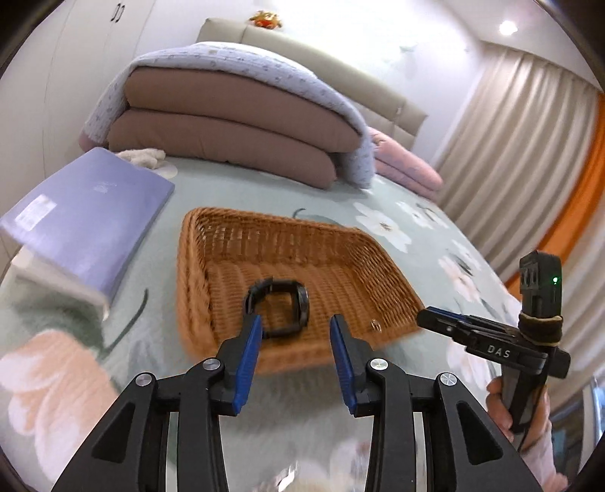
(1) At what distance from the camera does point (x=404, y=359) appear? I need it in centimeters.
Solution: ~28.3 centimeters.
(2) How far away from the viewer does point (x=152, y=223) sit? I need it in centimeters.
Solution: ~28.1 centimeters.
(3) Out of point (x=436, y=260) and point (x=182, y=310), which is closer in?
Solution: Point (x=182, y=310).
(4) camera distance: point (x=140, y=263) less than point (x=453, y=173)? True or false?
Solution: True.
